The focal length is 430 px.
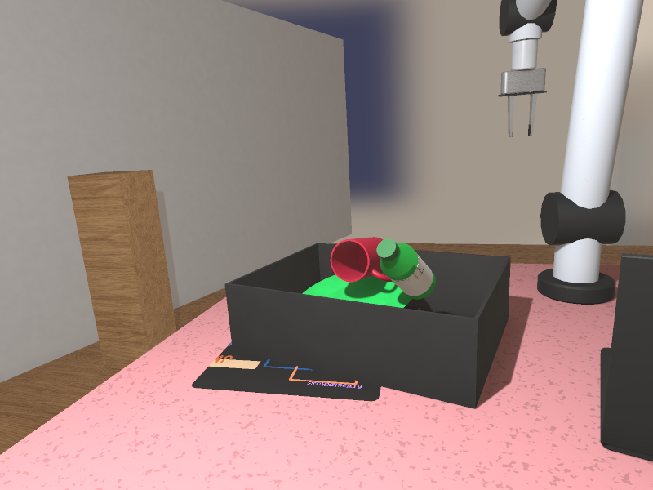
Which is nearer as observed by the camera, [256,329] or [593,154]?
[256,329]

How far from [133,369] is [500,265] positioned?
2.130 feet

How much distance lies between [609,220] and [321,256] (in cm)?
56.8

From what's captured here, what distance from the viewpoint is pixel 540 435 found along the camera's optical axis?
490 millimetres

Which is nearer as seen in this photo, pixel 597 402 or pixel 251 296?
pixel 597 402

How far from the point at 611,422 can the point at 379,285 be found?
42.4 centimetres

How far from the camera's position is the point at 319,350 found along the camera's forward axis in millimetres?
646

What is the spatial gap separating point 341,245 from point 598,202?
1.627ft

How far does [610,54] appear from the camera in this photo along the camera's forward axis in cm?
71.7

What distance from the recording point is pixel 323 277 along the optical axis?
0.971 m

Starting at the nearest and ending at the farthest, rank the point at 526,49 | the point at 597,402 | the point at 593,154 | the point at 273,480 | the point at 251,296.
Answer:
the point at 273,480 < the point at 597,402 < the point at 251,296 < the point at 593,154 < the point at 526,49

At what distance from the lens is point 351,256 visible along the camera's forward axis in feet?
2.714

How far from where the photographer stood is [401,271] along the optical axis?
0.628 metres

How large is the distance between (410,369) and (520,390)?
0.149 metres

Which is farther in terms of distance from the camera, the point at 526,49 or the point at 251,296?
the point at 526,49

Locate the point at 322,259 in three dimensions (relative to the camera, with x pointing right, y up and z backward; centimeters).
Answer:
(-1.0, -3.2, -96.2)

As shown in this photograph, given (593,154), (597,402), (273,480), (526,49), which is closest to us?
(273,480)

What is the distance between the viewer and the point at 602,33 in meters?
0.711

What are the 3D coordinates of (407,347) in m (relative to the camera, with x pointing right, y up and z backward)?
(0.107, -0.135, -0.571)

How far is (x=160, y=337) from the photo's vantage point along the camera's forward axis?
261.1cm

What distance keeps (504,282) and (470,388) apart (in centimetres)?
24.2

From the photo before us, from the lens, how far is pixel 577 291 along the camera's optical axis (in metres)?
0.840

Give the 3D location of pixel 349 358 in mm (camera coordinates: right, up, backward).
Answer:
(33, -162, -621)
